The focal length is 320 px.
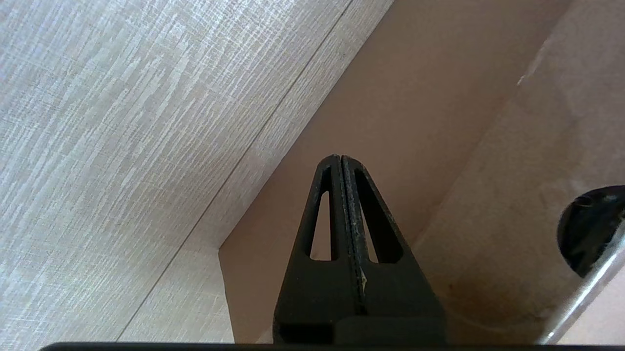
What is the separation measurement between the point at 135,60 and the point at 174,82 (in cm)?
2.0

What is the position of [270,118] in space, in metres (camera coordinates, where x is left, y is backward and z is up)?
(0.026, -0.195, 0.038)

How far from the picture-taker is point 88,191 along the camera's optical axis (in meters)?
0.18

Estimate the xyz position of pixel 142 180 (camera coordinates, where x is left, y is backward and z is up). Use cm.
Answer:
(10.0, -18.7, 0.0)

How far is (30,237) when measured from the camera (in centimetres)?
18.1

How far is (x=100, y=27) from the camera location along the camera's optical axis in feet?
0.47

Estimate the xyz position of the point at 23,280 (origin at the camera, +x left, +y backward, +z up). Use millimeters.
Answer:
(177, -194, -61)

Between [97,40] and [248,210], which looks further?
[248,210]

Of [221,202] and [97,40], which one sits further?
[221,202]

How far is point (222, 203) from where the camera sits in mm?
214

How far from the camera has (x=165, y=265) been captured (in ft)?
0.74

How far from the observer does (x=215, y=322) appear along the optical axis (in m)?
0.28

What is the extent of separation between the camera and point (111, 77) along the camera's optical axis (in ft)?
0.50

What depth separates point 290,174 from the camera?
0.672ft

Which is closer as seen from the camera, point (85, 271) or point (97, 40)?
point (97, 40)

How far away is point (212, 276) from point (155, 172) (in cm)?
10.0

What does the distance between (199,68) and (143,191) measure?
0.269 feet

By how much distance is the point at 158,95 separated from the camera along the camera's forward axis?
0.17 m

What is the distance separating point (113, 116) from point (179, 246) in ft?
0.32

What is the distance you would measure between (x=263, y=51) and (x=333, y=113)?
0.05 metres
